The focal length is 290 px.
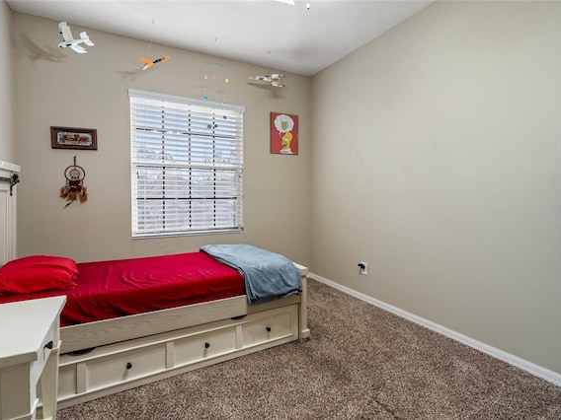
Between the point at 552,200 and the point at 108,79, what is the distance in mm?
3604

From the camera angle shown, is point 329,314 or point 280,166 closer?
point 329,314

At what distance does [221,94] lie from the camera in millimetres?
3267

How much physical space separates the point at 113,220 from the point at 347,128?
8.75 ft

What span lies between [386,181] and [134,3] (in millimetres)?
2689

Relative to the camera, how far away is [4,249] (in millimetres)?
2065

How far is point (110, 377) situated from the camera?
162cm

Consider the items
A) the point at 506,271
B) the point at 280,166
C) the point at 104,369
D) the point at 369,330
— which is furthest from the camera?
the point at 280,166

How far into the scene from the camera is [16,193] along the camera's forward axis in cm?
237

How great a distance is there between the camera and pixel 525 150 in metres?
1.93

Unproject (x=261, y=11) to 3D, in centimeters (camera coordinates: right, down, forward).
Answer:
(-17, -169, 247)

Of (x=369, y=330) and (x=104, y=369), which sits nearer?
(x=104, y=369)

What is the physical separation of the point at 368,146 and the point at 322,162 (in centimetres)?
76

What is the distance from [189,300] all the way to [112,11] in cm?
247

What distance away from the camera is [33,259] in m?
1.79

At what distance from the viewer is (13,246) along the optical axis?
2266 millimetres

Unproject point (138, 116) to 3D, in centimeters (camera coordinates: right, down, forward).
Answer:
(-143, -94, 288)

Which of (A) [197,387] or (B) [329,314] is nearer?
(A) [197,387]

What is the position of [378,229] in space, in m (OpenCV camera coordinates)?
(0.99, 0.19, 2.99)

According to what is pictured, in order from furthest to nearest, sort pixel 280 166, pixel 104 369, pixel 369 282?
pixel 280 166 > pixel 369 282 > pixel 104 369

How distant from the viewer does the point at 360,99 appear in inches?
124

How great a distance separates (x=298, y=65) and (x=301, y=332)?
118 inches

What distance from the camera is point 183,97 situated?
10.0ft
